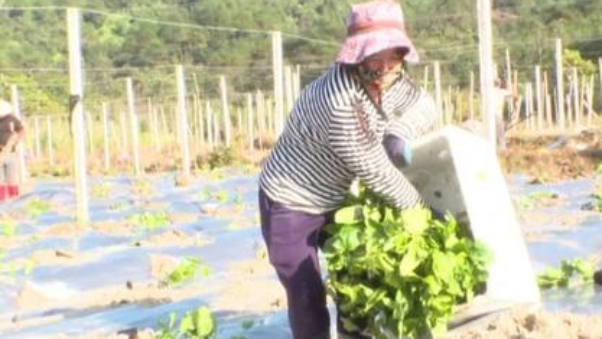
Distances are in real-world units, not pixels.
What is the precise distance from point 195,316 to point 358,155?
1266mm

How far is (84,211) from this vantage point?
10.1 metres

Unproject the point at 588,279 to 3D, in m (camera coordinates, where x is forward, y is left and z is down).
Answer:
(4.78, -1.35, 0.51)

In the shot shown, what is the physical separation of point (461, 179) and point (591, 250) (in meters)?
2.97

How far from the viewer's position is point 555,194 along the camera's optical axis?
10.5 m

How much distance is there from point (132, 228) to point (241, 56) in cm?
4141

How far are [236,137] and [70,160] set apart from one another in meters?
4.97

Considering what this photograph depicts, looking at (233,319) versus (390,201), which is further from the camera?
(233,319)

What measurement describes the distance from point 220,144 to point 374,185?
73.2 feet

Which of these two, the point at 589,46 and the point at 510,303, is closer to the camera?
the point at 510,303

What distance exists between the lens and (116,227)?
33.8 ft

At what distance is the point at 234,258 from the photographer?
25.4ft

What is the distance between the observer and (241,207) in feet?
38.9

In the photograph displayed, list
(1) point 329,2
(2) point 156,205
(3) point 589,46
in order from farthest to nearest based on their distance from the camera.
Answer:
1. (1) point 329,2
2. (3) point 589,46
3. (2) point 156,205

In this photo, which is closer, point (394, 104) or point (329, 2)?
point (394, 104)

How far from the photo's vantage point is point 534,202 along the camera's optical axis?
9980 mm

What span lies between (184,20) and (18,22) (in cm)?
918

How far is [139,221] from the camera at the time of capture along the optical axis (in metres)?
10.4

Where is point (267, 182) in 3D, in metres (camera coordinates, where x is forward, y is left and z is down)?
(3.72, 0.12, 0.05)

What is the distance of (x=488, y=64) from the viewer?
959 cm

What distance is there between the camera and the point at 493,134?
9.24 metres

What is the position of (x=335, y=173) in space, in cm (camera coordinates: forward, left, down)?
(363, -12, 2)

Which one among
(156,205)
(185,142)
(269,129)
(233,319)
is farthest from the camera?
(269,129)
